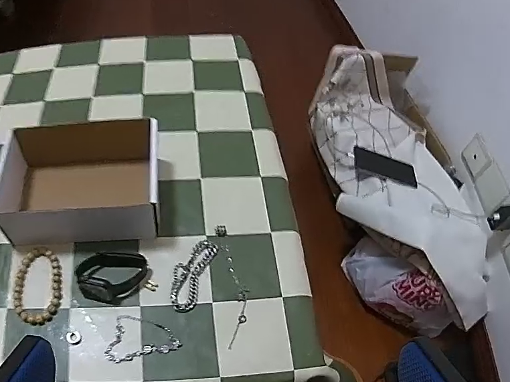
1. Is the black smartwatch too wide for the jaws at an opening of 10 centimeters? (Y/N)
N
2. Picture-wise, does getting the black smartwatch to the box seen at (67, 182) require moving it down or up?
Up
3. To be centred horizontally in the shot, must the black smartwatch move to the right or to the left?
Right
